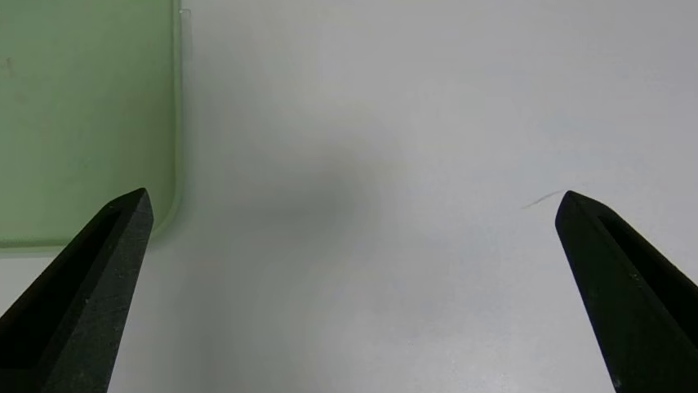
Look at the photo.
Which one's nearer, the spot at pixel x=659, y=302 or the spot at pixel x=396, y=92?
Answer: the spot at pixel x=659, y=302
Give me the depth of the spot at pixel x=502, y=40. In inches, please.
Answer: 12 in
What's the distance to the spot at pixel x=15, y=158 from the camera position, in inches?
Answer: 12 in
